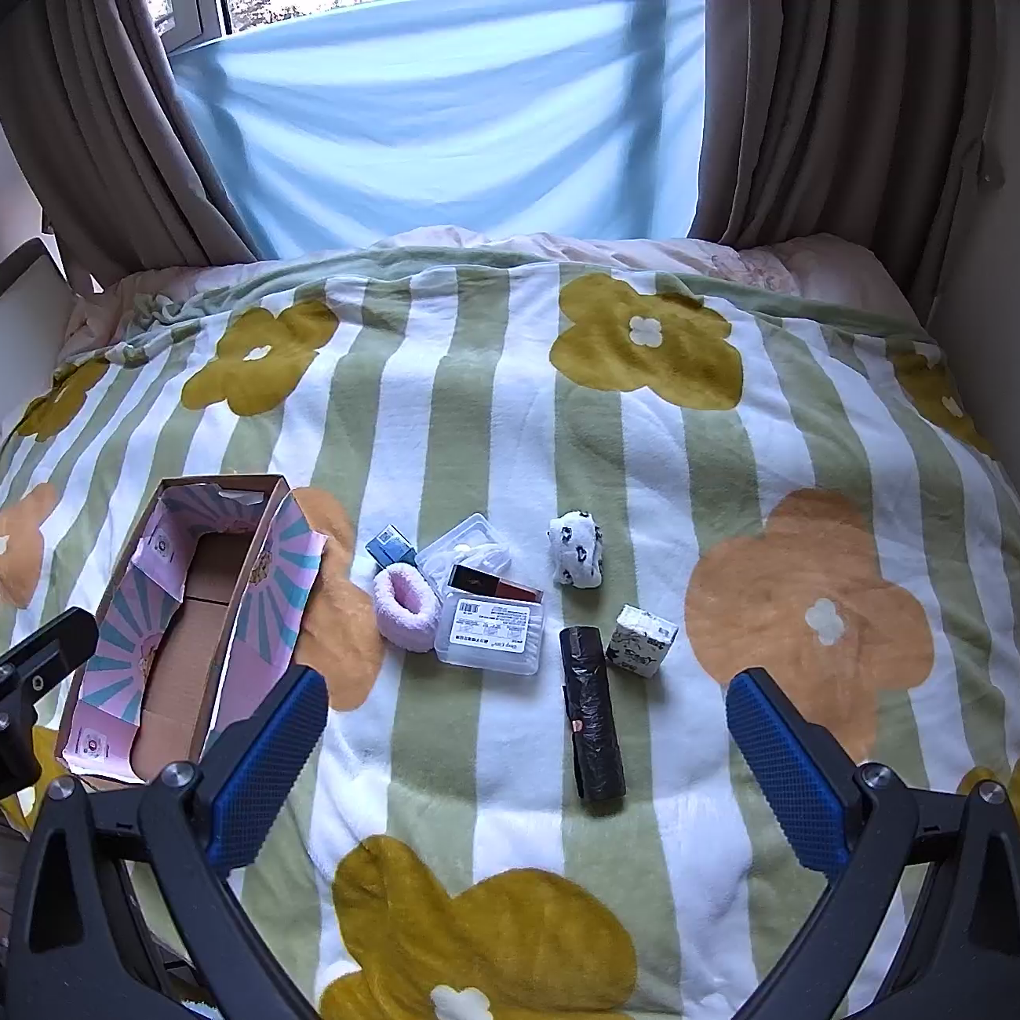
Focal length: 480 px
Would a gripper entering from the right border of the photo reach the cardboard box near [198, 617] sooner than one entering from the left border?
no
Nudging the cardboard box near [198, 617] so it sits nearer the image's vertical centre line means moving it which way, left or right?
right
